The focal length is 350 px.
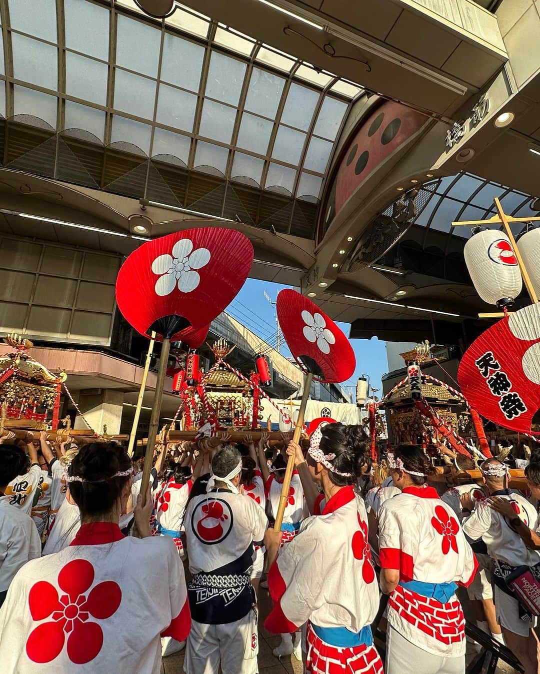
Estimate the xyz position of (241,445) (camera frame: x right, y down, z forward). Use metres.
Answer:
(-0.31, 1.19, 3.88)

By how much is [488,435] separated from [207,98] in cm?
1118

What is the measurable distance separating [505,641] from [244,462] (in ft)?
8.69

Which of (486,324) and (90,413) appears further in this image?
(486,324)

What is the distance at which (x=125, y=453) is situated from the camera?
4.56 ft

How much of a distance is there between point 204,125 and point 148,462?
9815mm

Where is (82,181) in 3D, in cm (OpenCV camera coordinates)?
(-477, -395, 897)

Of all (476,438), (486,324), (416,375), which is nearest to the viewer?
(416,375)

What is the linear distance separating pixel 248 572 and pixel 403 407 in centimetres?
680

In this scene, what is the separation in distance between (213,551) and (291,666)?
4.76ft

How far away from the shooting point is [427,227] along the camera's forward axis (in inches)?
450

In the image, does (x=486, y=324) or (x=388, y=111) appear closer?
(x=388, y=111)

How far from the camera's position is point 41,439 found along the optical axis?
3840 mm

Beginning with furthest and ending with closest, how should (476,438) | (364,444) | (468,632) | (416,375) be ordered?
(476,438) → (416,375) → (468,632) → (364,444)

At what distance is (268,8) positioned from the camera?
164 inches

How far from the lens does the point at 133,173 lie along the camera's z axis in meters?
9.38

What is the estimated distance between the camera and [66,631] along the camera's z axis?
3.43ft

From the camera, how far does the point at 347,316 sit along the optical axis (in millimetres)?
13188

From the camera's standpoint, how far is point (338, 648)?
1.52 meters

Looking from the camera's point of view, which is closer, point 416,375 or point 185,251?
point 185,251

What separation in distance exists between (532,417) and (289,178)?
966 centimetres

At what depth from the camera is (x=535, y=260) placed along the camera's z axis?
4305 millimetres

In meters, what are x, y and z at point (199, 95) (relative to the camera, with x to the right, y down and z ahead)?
(-1.73, -5.91, 8.64)
